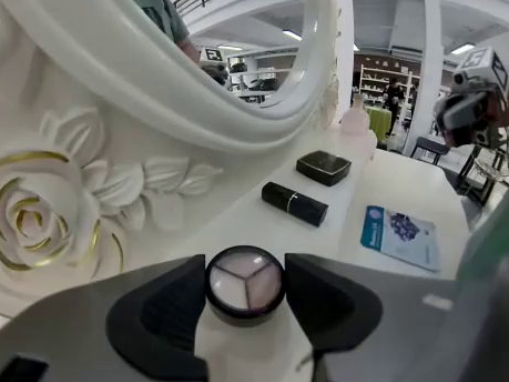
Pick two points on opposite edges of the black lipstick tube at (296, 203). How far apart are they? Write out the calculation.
True size ≈ 7.4 cm
Endpoints: (262, 189), (324, 216)
Size in pixels = sqrt((324 - 262)^2 + (216 - 189)^2) = 68 px
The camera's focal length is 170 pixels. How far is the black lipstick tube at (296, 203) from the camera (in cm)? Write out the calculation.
Distance from the camera = focal length * true size / size in pixels = 170 * 7.4 / 68 = 18.5 cm
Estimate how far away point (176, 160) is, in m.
0.12
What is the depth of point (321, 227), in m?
0.16
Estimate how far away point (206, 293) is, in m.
0.08
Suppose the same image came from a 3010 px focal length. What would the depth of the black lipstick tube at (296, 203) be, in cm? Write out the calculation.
Distance from the camera = focal length * true size / size in pixels = 3010 * 7.4 / 68 = 327.6 cm
